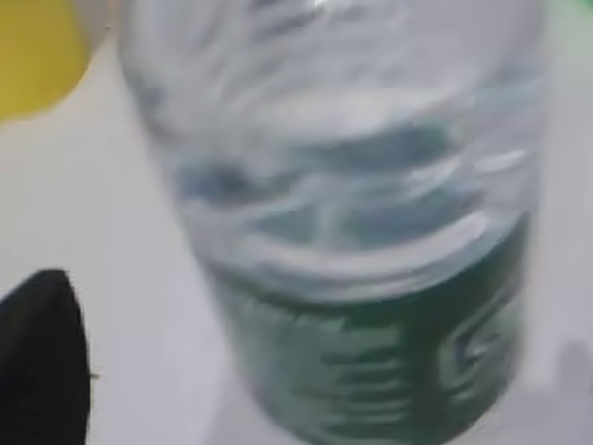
Operator: What depth would a depth sensor at the camera report for pixel column 98, row 23? Report lengths in cm.
Robot: 25.1 centimetres
Operator: how far away is pixel column 198, row 417 from pixel column 576, row 156
Report lengths in cm.
Robot: 9.4 centimetres
Operator: What is the depth value of pixel column 576, row 156? Report lengths in cm.
Robot: 19.8 centimetres
Operator: How far from the camera would you say pixel column 29, row 131 is? Report lengths in cm.
Robot: 22.6 centimetres
